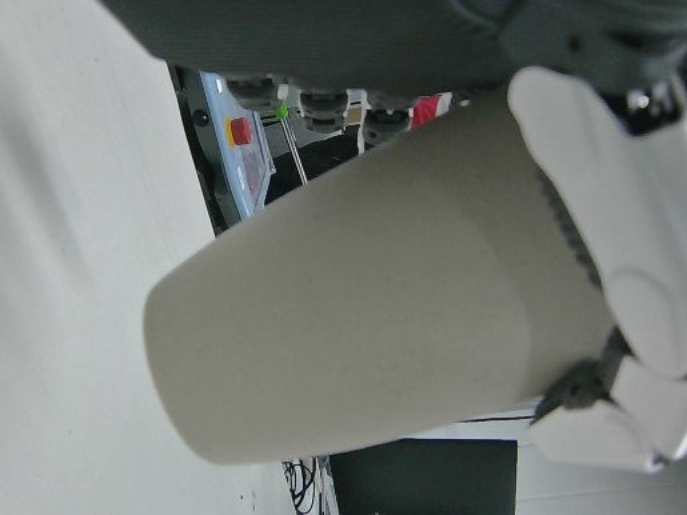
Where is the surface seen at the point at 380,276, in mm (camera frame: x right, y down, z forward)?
(7, 4, 118)

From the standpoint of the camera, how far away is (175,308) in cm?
14.0

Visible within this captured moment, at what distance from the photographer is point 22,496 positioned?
9.70 inches

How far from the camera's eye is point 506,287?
0.361 feet

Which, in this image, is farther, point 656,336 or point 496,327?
point 496,327

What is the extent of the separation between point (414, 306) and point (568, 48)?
0.184 feet

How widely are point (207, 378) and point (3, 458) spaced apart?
154mm

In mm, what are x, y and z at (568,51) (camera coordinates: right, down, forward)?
(26, -24, 72)

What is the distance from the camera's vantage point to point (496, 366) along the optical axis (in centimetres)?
11.5

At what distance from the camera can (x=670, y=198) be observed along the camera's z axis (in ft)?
0.245

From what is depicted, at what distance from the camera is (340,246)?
4.81 inches

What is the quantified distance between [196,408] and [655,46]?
0.371 feet

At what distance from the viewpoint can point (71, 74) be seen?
332mm

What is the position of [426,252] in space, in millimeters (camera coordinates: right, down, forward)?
(15, -1, 115)

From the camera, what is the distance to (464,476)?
1106 millimetres

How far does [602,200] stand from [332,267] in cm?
5.6

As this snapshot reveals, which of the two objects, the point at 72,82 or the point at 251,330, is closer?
the point at 251,330

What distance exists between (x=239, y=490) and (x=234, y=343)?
1.595ft

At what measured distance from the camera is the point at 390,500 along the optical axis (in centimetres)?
114.1

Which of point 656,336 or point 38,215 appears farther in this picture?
point 38,215

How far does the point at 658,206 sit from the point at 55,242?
28.4cm

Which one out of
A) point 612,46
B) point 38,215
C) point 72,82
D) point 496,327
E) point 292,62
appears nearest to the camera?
point 612,46

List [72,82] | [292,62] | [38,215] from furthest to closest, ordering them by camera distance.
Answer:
1. [72,82]
2. [38,215]
3. [292,62]
